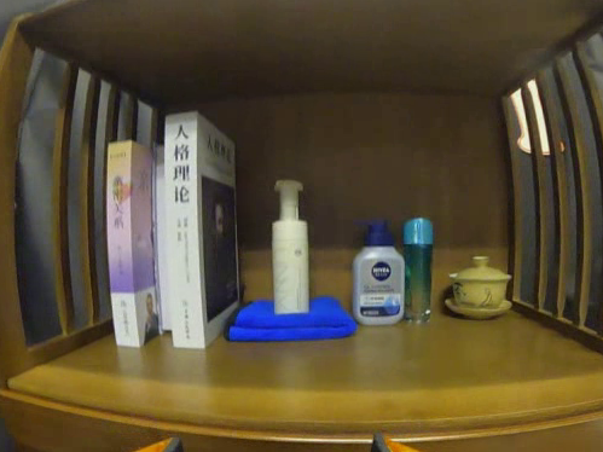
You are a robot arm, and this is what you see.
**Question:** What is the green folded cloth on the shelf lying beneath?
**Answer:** The folded cloth is blue, not green, and it lies beneath a white pump bottle.

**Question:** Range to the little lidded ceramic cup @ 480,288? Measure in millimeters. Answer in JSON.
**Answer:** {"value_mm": 433}

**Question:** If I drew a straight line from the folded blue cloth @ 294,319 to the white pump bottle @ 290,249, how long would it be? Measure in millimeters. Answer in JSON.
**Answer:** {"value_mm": 98}

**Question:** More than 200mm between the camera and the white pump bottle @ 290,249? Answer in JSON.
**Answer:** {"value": true}

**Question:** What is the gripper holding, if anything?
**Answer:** nothing

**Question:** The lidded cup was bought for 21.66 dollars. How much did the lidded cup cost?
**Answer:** 21.66 dollars

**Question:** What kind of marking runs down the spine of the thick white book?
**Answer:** Large black Chinese characters run down its spine.

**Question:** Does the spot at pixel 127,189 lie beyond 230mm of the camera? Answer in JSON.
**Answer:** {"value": true}

